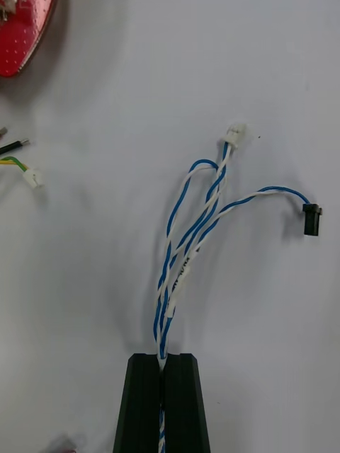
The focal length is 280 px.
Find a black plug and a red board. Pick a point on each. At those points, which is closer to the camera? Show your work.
Black plug: at (312, 214), depth ≈ 9.8 cm
Red board: at (20, 35), depth ≈ 7.3 cm
Compare the depths: 7.3 < 9.8
Closer: red board
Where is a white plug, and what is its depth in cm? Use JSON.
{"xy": [35, 178], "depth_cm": 9.5}
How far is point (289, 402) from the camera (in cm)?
12.1
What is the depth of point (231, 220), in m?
0.102
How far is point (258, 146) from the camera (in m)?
0.096
